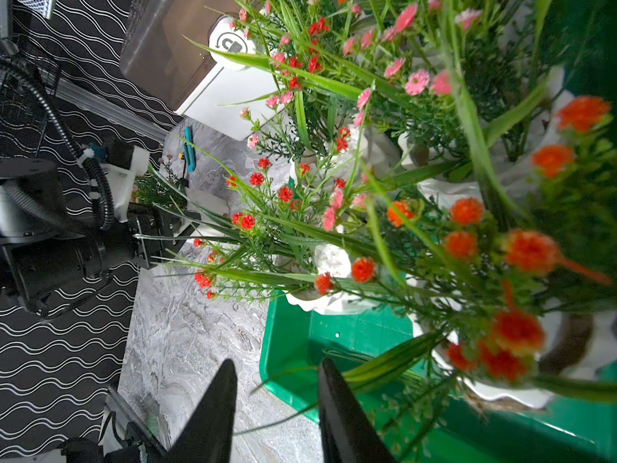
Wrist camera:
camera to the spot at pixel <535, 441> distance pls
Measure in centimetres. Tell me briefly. I'd estimate 18.8 cm.
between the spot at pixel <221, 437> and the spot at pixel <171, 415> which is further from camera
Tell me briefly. I think the spot at pixel <171, 415>.
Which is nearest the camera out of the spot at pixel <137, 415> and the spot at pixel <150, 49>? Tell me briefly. The spot at pixel <150, 49>.
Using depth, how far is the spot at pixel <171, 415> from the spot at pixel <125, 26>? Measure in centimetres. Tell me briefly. They're about 75.4 cm apart.
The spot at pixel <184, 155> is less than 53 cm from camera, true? no
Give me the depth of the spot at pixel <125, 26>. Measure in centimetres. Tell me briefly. 52.1 cm, roughly.
